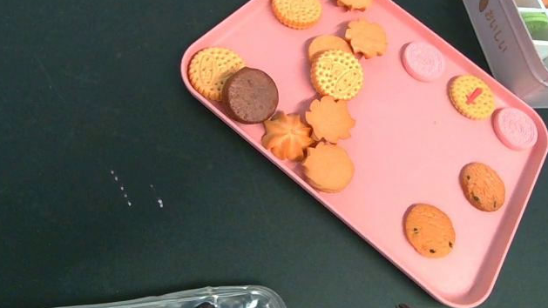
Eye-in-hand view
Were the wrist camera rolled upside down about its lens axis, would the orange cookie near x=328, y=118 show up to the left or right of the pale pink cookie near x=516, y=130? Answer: Right
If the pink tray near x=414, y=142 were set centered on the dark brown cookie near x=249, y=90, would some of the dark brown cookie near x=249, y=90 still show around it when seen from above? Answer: No
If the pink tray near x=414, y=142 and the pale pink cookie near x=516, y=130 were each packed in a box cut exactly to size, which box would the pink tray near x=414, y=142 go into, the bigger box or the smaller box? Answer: The bigger box
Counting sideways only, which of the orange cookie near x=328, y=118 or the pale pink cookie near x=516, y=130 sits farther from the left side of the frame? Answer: The pale pink cookie
